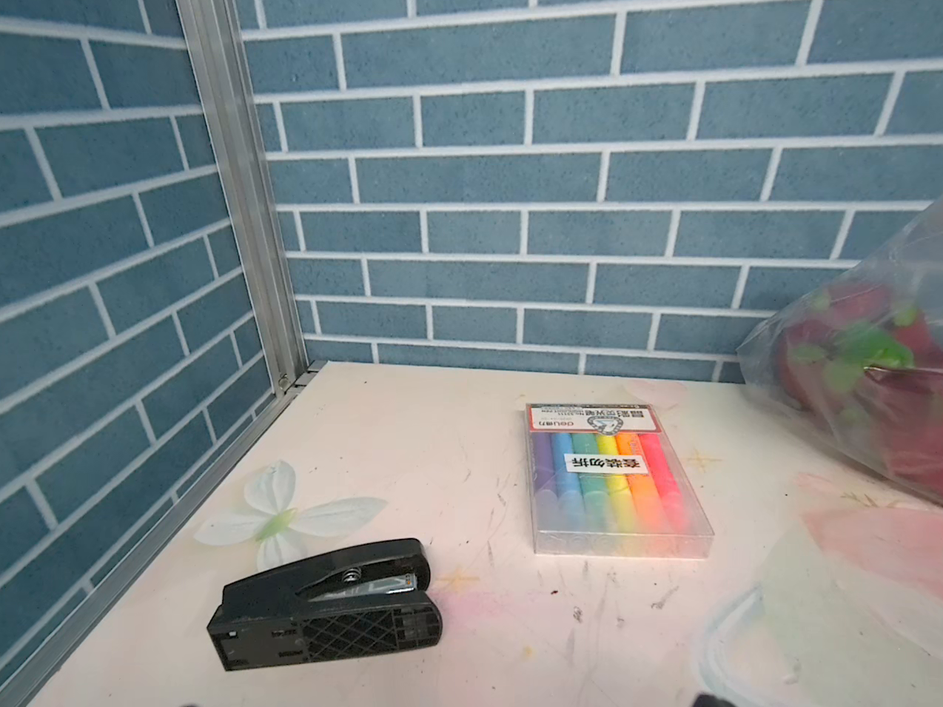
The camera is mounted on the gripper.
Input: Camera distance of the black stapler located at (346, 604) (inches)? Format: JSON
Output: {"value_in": 9.1}
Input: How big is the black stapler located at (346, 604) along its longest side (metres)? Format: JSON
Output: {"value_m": 0.098}
